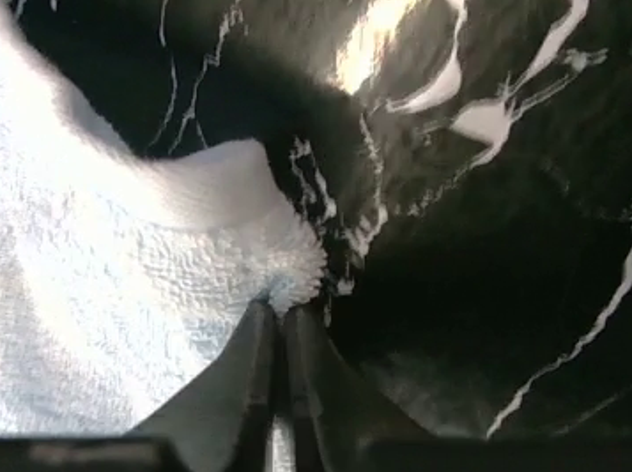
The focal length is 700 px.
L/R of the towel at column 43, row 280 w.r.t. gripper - left
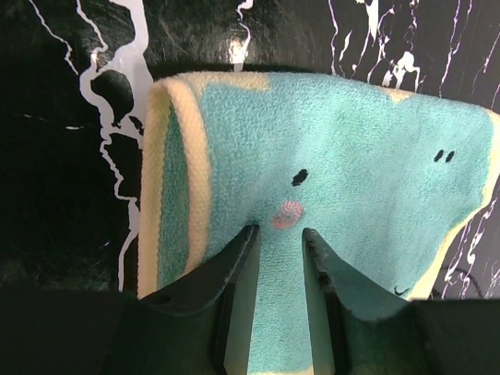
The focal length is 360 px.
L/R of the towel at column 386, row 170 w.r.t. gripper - right
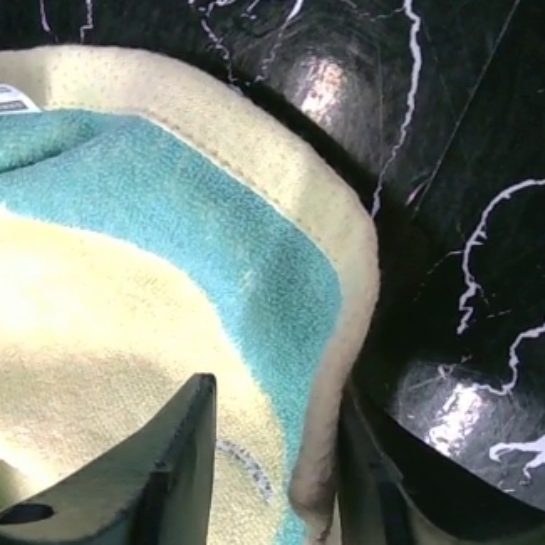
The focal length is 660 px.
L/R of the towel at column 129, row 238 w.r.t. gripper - left
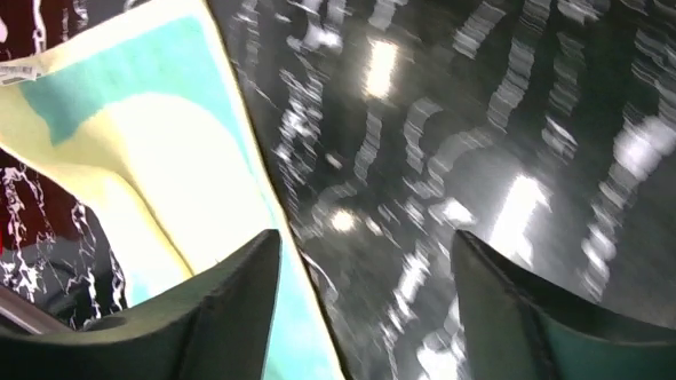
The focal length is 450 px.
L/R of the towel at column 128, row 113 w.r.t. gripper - left
